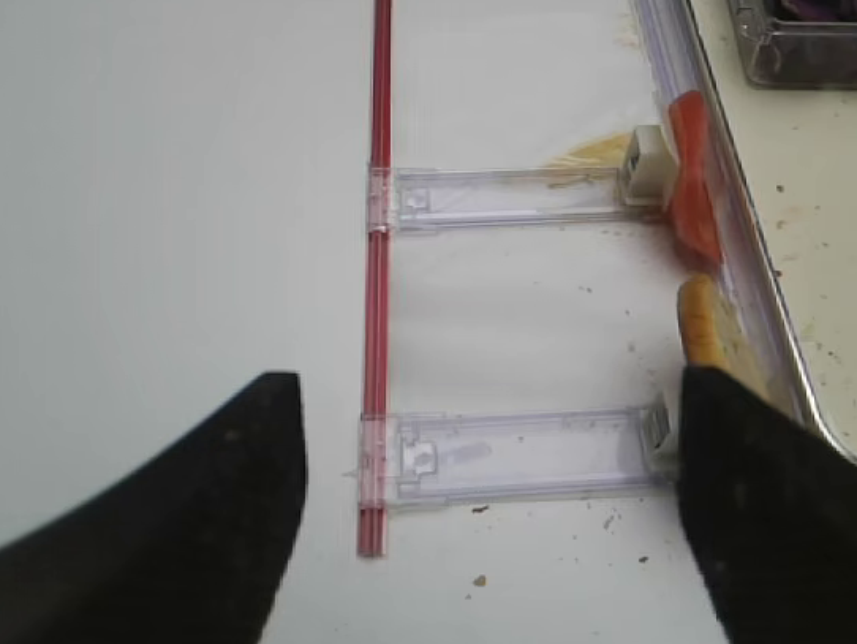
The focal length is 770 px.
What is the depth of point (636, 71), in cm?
46.3
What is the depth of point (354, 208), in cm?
40.5
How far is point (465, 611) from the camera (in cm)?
30.2
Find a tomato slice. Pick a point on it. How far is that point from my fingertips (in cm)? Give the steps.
Where the fingertips would meet: at (493, 423), depth ≈ 12.1 cm
Tomato slice: at (691, 211), depth ≈ 35.9 cm
Forward = object depth − fingertip depth = 35.9 − 12.1 = 23.8 cm
Right of the fingertips ≈ 9.4 cm
Down from the fingertips ≈ -4.4 cm
Straight-line distance = √(forward² + right² + down²) = √(23.8² + 9.4² + (-4.4)²) = 26.0 cm
